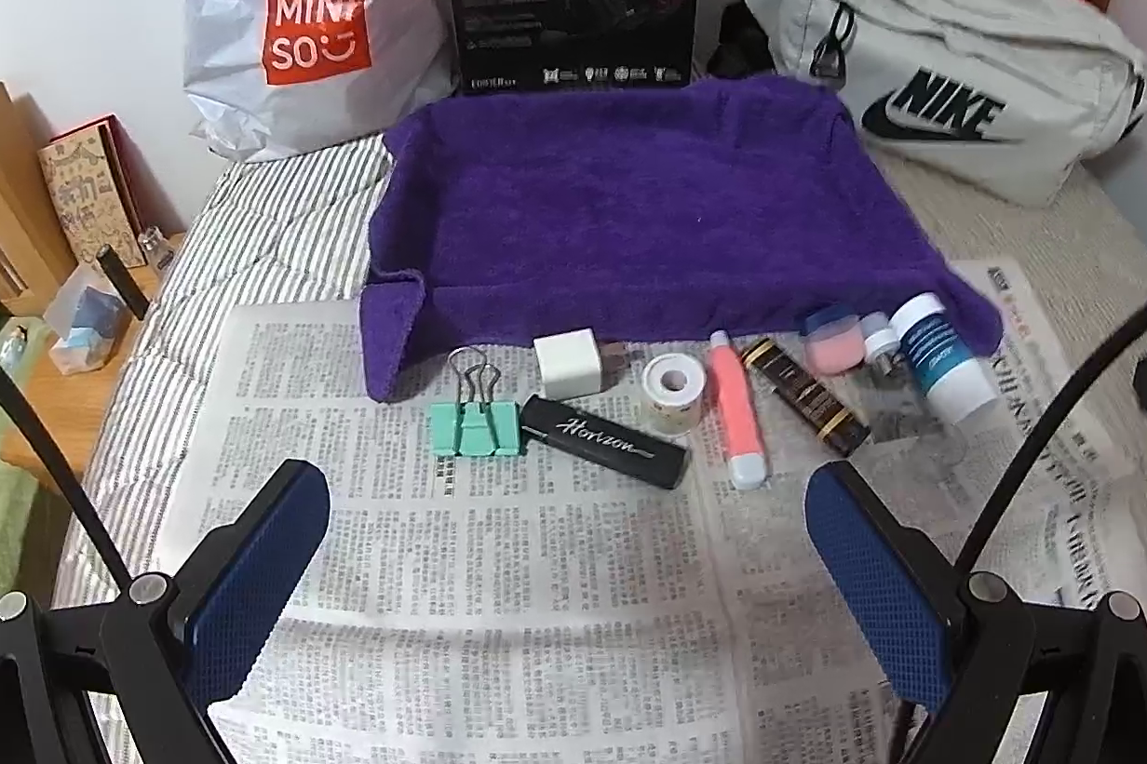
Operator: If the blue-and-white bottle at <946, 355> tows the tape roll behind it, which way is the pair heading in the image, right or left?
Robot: right
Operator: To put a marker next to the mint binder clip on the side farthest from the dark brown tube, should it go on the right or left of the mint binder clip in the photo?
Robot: left
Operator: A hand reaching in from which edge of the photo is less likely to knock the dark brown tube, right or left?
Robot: left
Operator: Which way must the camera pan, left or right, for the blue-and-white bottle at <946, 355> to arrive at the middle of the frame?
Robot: right
